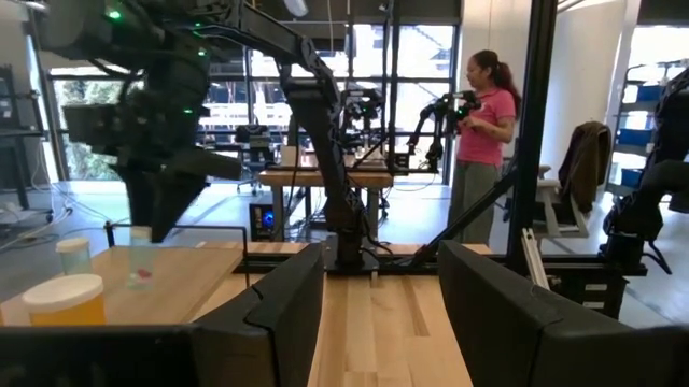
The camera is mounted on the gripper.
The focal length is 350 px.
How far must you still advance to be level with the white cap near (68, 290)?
11.0 cm.
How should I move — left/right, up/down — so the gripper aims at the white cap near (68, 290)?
20.9 cm left; 9.1 cm down.
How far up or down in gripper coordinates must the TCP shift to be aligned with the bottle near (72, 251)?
11.5 cm down.
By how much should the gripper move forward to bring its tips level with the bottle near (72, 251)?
21.0 cm.
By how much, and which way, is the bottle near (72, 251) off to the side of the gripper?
28.9 cm left.
